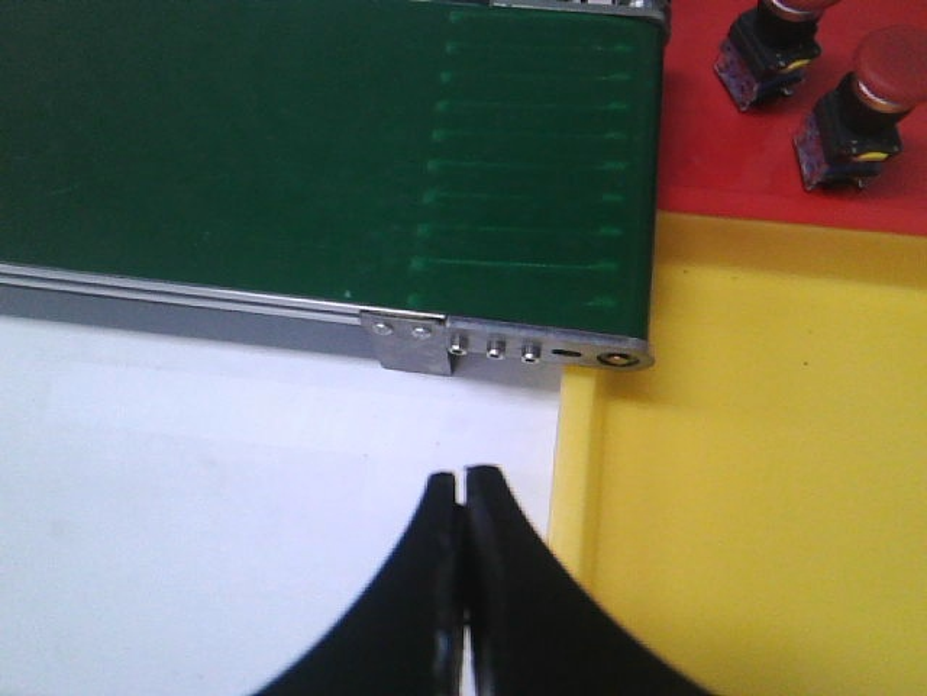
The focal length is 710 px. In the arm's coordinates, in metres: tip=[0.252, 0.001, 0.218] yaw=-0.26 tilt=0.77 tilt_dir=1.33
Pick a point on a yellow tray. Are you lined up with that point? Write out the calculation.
Yellow tray: at (753, 493)
Going straight down, the gripper lands at: (486, 597)
Gap right in the picture ≈ 0.117 m
Gap up in the picture ≈ 0.040 m
Picture right, in the arm's axes = (cos(yaw), sin(yaw)) = (cos(-0.26), sin(-0.26)) = (0.966, -0.257)
Picture up, in the arm's axes = (-sin(yaw), cos(yaw)) = (0.257, 0.966)
Move = gap right × picture right + gap up × picture up = 0.117 × (0.966, -0.257) + 0.040 × (0.257, 0.966) = (0.123, 0.009) m
Goal = tip + move = (0.252, 0.001) + (0.123, 0.009) = (0.375, 0.010) m
Distance to move = √(0.123² + 0.009²) = 0.123 m
Lined up (within 0.02 m)? 0.123 ≥ 0.02, so no
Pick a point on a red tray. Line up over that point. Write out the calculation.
Red tray: at (724, 147)
Going straight down, the gripper lands at: (486, 597)
Gap right in the picture ≈ 0.130 m
Gap up in the picture ≈ 0.216 m
Picture right, in the arm's axes = (cos(yaw), sin(yaw)) = (cos(-0.26), sin(-0.26)) = (0.966, -0.257)
Picture up, in the arm's axes = (-sin(yaw), cos(yaw)) = (0.257, 0.966)
Move = gap right × picture right + gap up × picture up = 0.130 × (0.966, -0.257) + 0.216 × (0.257, 0.966) = (0.181, 0.175) m
Goal = tip + move = (0.252, 0.001) + (0.181, 0.175) = (0.433, 0.176) m
Distance to move = √(0.181² + 0.175²) = 0.252 m
Lined up before the move (within 0.02 m)? 0.252 ≥ 0.02, so no
